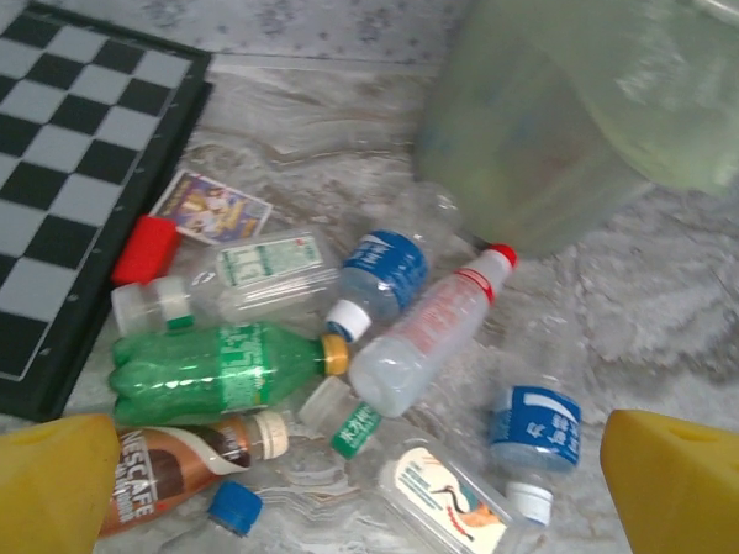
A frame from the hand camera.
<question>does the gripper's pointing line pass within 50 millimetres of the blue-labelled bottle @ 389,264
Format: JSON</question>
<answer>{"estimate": false}</answer>
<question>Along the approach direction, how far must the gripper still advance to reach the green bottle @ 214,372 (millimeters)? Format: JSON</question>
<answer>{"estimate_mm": 182}</answer>
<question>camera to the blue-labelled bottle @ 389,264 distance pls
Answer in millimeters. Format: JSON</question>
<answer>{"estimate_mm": 379}</answer>
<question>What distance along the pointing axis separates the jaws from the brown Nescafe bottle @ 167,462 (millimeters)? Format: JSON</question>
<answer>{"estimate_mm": 138}</answer>
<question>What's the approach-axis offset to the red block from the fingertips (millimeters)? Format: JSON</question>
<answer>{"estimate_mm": 273}</answer>
